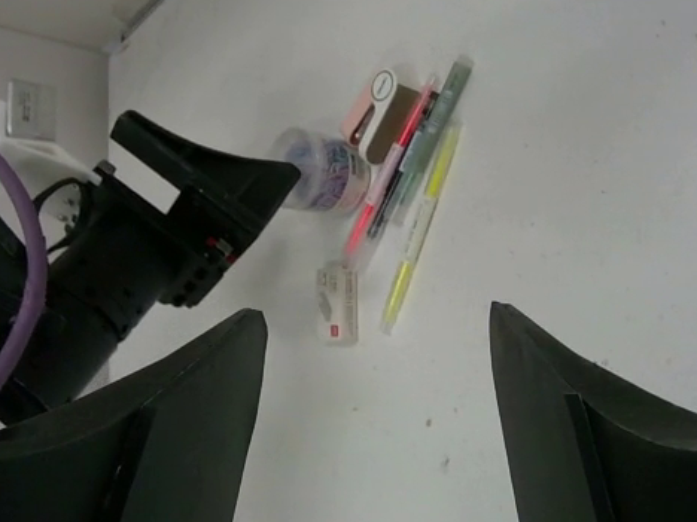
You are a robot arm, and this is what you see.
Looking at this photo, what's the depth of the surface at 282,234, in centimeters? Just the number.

51.3

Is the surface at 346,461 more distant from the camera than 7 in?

yes

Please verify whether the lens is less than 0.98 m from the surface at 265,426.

yes

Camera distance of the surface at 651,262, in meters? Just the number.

0.281

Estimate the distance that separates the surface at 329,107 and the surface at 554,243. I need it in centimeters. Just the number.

23.0

